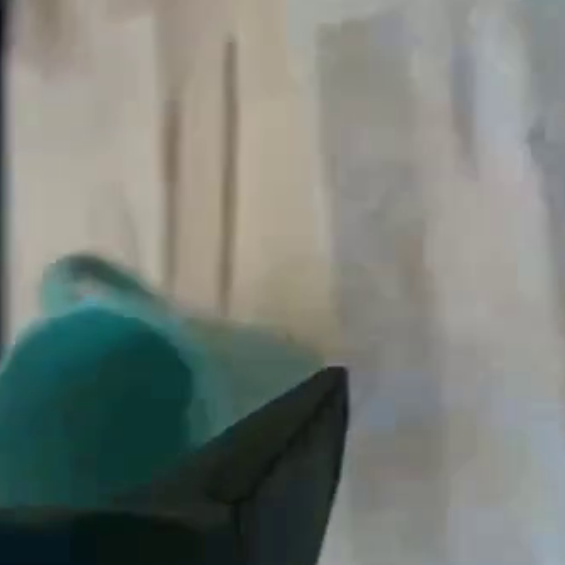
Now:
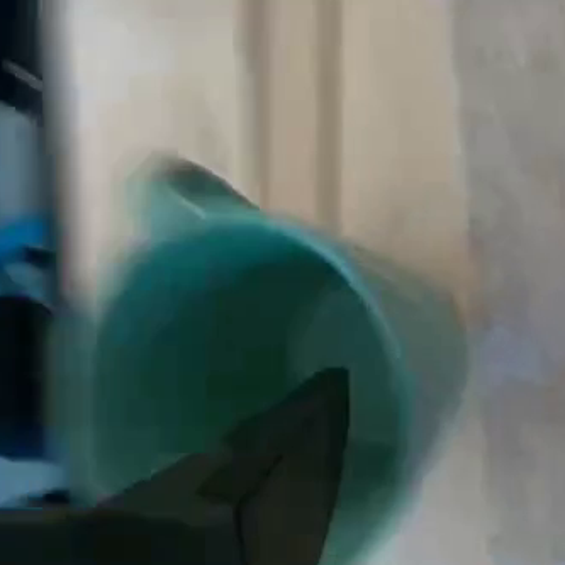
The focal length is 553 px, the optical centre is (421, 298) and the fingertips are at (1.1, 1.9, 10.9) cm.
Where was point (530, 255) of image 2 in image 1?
[382, 320]
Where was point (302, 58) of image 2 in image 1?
[209, 167]
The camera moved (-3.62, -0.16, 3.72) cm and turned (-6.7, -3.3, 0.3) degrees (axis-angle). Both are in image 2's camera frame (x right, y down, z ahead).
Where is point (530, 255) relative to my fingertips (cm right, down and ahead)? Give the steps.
In image 1: (382, 320)
Lens distortion: small
Without the rotation = (382, 320) rotated by (6.7, 3.3, -0.3) degrees = (414, 255)
Shift in x = 414 - 530 = -116 px
Pixels from centre = 414 - 421 = -7 px
Depth = (focal length * move right - pixels from centre * move ahead) / shift = (553 * (-3.62) - (-7) * 3.72) / (-116) = (-2001.86 - (-26.04)) / (-116) = -1975.82 / (-116) = 17.0 cm
Right of the camera = (x - centre x) * depth / focal length = (530 - 421) * 17.0 / 553 = 3.4 cm
Down from the camera = (y - centre y) * depth / focal length = (255 - 298) * 17.0 / 553 = -1.3 cm
Offset = (right, down, depth) - fingertips = (3.4, -1.3, 17.0) - (1.1, 1.9, 10.9) = (2.3, -3.2, 6.1) cm
Between the fingers? no
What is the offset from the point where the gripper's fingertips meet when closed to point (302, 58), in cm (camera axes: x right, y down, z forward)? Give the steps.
In image 1: (209, 167)
Lens distortion: small
Without the rotation = (209, 167) rotated by (6.7, 3.3, -0.3) degrees = (237, 101)
Shift in x = 237 - 302 = -65 px
Pixels from centre = 237 - 421 = -184 px
Depth = (focal length * move right - pixels from centre * move ahead) / shift = (553 * (-3.62) - (-184) * 3.72) / (-65) = (-2001.86 - (-684.48)) / (-65) = -1317.38 / (-65) = 20.3 cm
Right of the camera = (x - centre x) * depth / focal length = (302 - 421) * 20.3 / 553 = -4.4 cm
Down from the camera = (y - centre y) * depth / focal length = (58 - 298) * 20.3 / 553 = -8.8 cm
Offset = (right, down, depth) - fingertips = (-4.4, -8.8, 20.3) - (1.1, 1.9, 10.9) = (-5.5, -10.7, 9.4) cm
Between the fingers? no
